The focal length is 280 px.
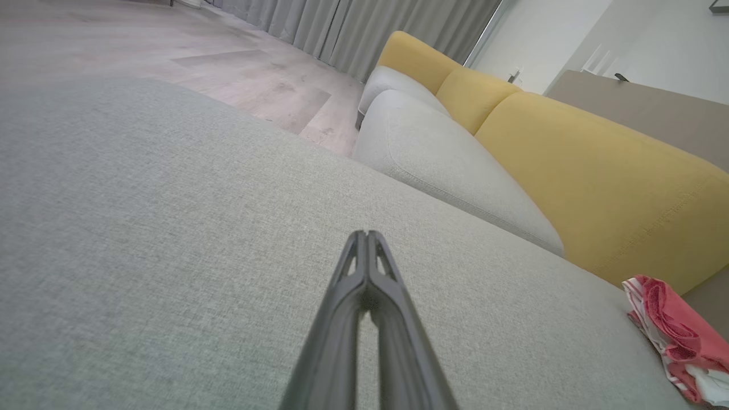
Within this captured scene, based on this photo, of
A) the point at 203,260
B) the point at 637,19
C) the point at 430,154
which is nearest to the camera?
the point at 203,260

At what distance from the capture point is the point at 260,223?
0.209 m

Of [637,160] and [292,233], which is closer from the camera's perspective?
[292,233]

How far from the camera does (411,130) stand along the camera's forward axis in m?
0.819

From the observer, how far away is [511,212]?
670mm

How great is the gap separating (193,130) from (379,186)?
216 mm

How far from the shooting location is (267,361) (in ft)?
0.462

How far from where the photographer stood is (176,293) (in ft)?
0.476

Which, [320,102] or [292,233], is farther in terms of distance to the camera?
[320,102]

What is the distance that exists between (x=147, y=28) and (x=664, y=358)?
2.378 m

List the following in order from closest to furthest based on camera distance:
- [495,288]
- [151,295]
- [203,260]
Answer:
[151,295]
[203,260]
[495,288]

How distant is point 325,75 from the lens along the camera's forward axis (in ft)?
8.857

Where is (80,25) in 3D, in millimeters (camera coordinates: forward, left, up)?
(1179, 1302, 881)

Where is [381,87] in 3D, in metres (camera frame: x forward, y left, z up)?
(1.703, -0.110, 0.798)

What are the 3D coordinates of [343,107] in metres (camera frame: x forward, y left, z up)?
(2.061, 0.155, 0.811)

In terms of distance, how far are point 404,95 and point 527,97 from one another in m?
0.601

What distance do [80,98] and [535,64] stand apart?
2.356 metres

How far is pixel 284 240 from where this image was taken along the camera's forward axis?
0.206m

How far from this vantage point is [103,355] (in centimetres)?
11.3

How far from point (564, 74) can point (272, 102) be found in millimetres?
1667

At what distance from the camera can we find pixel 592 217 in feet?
2.411

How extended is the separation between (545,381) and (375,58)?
3.658m
